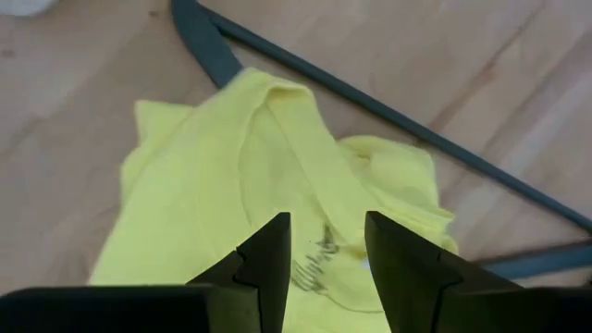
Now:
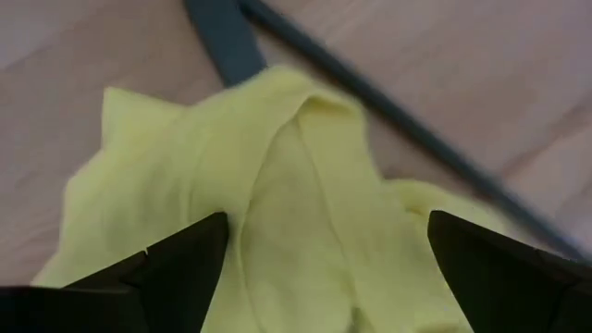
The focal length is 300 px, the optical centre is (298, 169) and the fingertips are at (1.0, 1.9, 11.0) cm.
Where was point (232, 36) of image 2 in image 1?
[215, 51]
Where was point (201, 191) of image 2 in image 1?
[210, 162]
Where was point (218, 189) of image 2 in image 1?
[218, 161]
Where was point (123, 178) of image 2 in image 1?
[157, 161]
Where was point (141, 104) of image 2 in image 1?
[161, 109]
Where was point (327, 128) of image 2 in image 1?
[289, 106]
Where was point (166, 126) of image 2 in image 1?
[179, 122]
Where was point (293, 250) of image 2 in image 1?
[275, 191]
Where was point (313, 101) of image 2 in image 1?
[275, 90]
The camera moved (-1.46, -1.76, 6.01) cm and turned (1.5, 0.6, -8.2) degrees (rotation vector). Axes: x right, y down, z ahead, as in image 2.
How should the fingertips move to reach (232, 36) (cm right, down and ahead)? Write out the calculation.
Same point in image 1: (215, 51)
Lens distortion: small
With the camera's turn undone = (215, 51) rotated by (-1.5, -0.6, 8.2) degrees = (230, 49)
Shift in y = 49 − 36 = 13 px
Pixels from centre = 49 − 169 = -120 px
Depth = (focal length × move down − pixels from centre × move ahead) ÷ shift = (300 × (-1.76) − (-120) × 6.01) ÷ 13 = (-528 − (-721.2)) ÷ 13 = 193.2 ÷ 13 = 14.9 cm
Right of the camera = (x − centre x) × depth ÷ focal length = (232 − 298) × 14.9 ÷ 300 = -3.3 cm
Down from the camera = (y − centre y) × depth ÷ focal length = (36 − 169) × 14.9 ÷ 300 = -6.6 cm
From the fingertips = (right, down, depth) − fingertips = (-3.3, -6.6, 14.9) − (1.0, 1.9, 11.0) = (-4.3, -8.5, 3.9) cm
If I closed now, would that point be between the fingertips? no
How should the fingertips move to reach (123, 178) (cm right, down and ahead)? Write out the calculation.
Same point in image 1: (157, 161)
Lens distortion: small
With the camera's turn undone = (157, 161) rotated by (-1.5, -0.6, 8.2) degrees = (155, 148)
Shift in x = 155 − 123 = 32 px
Pixels from centre = 155 − 298 = -143 px
Depth = (focal length × move right − pixels from centre × move ahead) ÷ shift = (300 × (-1.46) − (-143) × 6.01) ÷ 32 = (-438 − (-859.43)) ÷ 32 = 421.43 ÷ 32 = 13.2 cm
Right of the camera = (x − centre x) × depth ÷ focal length = (123 − 298) × 13.2 ÷ 300 = -7.7 cm
Down from the camera = (y − centre y) × depth ÷ focal length = (178 − 169) × 13.2 ÷ 300 = 0.4 cm
From the fingertips = (right, down, depth) − fingertips = (-7.7, 0.4, 13.2) − (1.0, 1.9, 11.0) = (-8.7, -1.5, 2.2) cm
If I closed now, would that point be between the fingertips? no
